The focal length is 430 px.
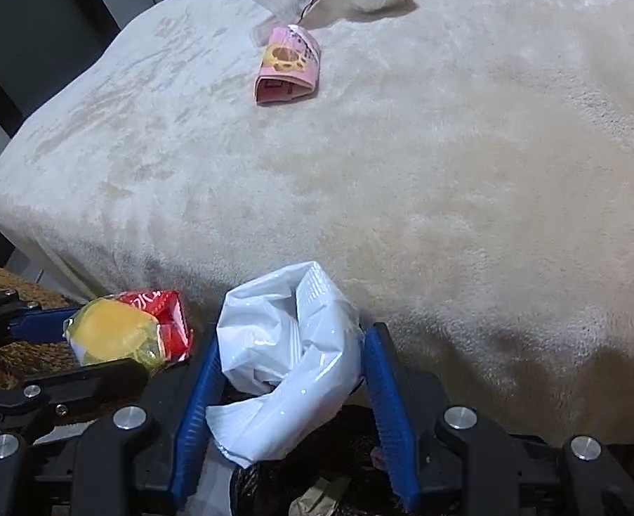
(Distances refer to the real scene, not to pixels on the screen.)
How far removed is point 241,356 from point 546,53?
0.244 m

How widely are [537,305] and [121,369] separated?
173mm

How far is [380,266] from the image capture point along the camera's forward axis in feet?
0.639

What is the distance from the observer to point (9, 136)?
4.008 feet

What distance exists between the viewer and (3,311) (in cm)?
17.8

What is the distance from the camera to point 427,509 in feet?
0.214

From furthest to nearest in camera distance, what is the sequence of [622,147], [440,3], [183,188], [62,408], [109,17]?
[109,17]
[440,3]
[183,188]
[622,147]
[62,408]

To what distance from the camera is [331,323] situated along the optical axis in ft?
0.337

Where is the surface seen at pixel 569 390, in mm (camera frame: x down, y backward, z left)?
(64, -173, -120)

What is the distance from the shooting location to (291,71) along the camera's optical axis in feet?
0.839

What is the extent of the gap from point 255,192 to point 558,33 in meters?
0.221

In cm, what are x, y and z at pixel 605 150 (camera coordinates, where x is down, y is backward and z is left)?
(-4.9, -17.2, -14.2)

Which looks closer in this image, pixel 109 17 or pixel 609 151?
pixel 609 151

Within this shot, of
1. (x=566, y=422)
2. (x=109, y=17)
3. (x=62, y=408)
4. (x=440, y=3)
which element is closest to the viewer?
(x=62, y=408)

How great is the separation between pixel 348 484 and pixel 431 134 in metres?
0.475

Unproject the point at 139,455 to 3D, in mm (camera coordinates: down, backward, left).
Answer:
(38, -70, 33)

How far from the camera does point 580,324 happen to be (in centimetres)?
15.5

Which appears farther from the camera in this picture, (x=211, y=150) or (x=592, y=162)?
(x=211, y=150)

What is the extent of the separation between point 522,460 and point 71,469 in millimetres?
82

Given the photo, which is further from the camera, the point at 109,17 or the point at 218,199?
the point at 109,17

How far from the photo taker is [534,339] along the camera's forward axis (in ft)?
0.546

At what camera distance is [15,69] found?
1179mm

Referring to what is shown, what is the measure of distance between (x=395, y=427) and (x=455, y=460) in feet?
0.048
